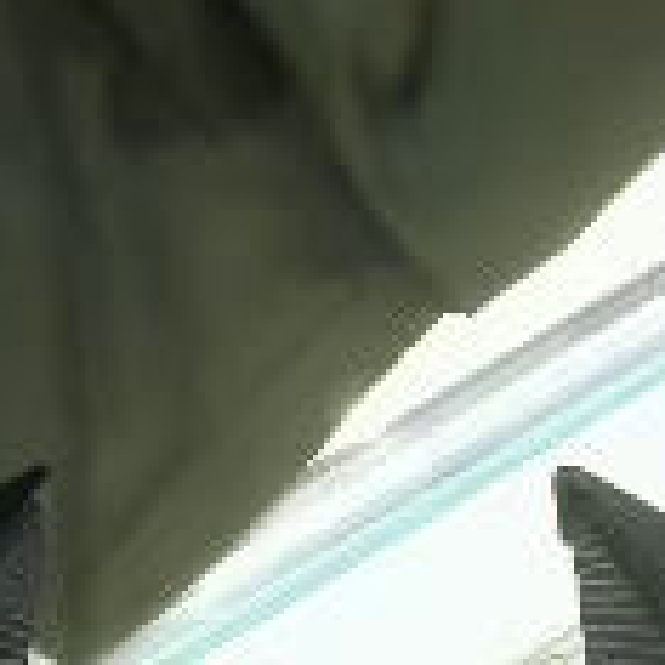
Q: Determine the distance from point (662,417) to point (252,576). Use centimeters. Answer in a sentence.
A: Going straight from point (662,417) to point (252,576) covers 10.9 cm.
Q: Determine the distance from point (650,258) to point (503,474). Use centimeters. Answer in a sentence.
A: Going straight from point (650,258) to point (503,474) covers 6.3 cm.
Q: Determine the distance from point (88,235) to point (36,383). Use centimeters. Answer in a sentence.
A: Going straight from point (88,235) to point (36,383) covers 3.4 cm.
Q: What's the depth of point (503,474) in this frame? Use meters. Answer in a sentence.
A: Looking through the camera, point (503,474) is about 0.335 m away.
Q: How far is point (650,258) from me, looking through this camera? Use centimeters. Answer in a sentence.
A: Measured from the camera, point (650,258) is 33.1 cm away.
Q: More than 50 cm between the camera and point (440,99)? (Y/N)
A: N
